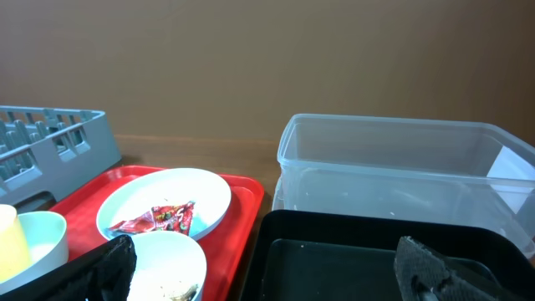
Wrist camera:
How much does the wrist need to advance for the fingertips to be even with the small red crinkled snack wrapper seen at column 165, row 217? Roughly 19.4 cm
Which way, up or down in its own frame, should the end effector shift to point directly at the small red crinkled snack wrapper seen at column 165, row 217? Down
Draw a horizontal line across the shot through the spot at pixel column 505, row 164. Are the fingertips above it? No
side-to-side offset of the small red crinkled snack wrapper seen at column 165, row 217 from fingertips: Left: 12.3 cm
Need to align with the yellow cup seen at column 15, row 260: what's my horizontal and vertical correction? Left: 24.2 cm and down: 13.4 cm
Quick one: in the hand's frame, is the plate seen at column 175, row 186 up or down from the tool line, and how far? Down: 17.6 cm
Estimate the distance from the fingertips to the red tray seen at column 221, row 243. Roughly 26.8 cm
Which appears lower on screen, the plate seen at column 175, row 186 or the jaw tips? The jaw tips
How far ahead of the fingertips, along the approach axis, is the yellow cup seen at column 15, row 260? Roughly 11.8 cm
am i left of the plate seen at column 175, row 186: No
